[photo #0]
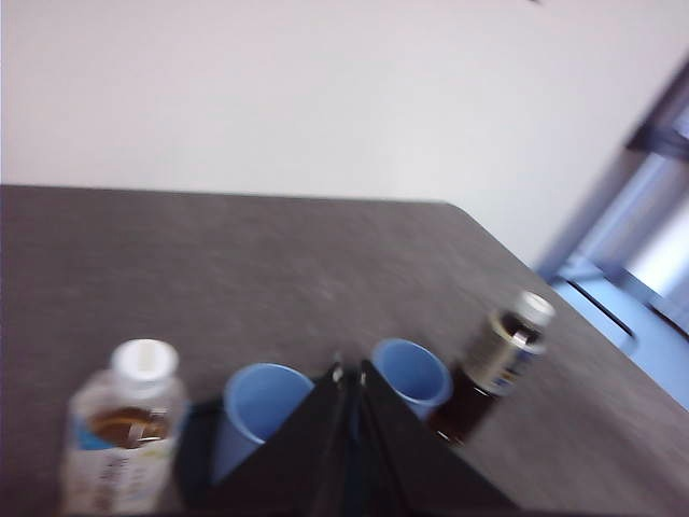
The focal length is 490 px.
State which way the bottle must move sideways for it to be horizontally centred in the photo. Left
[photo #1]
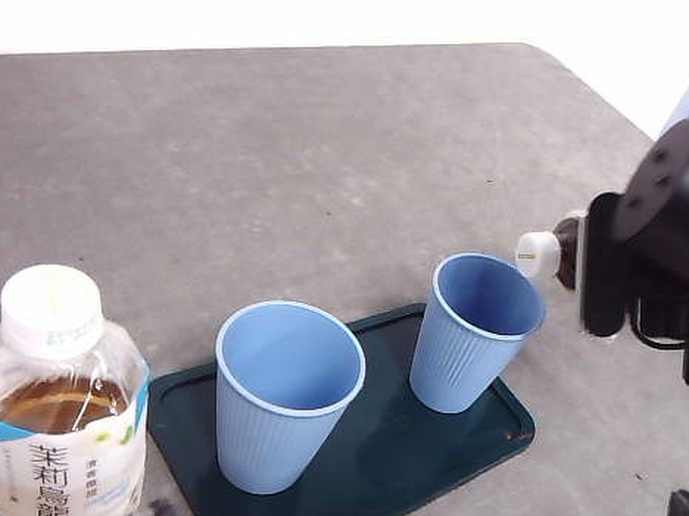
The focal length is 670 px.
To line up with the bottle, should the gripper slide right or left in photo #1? Left
